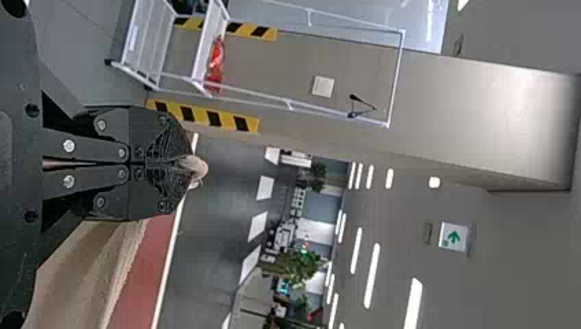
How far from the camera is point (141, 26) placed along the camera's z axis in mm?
1735

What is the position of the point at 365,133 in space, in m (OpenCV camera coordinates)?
(0.464, -0.184, 1.850)

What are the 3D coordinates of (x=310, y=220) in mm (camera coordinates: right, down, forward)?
(938, 2703, 14160)

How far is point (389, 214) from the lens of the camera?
554.6 cm

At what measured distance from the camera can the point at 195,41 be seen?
2009 mm

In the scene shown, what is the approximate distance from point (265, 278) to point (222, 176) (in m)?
5.829

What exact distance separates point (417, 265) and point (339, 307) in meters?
6.142

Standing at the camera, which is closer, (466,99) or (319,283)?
(466,99)

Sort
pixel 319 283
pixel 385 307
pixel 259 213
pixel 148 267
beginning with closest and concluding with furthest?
pixel 148 267, pixel 385 307, pixel 259 213, pixel 319 283

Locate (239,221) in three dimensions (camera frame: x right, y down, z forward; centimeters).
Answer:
(-92.4, 104.3, 532.7)

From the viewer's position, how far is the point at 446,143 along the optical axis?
70.85 inches

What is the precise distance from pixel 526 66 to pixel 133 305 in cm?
372.2

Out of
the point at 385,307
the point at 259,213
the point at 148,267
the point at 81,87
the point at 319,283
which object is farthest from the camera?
the point at 319,283

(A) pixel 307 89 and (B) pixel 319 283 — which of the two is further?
(B) pixel 319 283

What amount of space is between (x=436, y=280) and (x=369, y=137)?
2.228 metres

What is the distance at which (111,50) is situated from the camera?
64.56 inches

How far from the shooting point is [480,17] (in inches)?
132.91

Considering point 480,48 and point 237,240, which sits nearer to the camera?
point 480,48

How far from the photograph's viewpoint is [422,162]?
194.1cm

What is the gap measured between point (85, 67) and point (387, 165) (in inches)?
80.72

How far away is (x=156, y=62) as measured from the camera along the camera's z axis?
6.370 ft

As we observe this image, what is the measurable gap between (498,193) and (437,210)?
1142 millimetres

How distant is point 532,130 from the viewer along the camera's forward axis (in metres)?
1.761
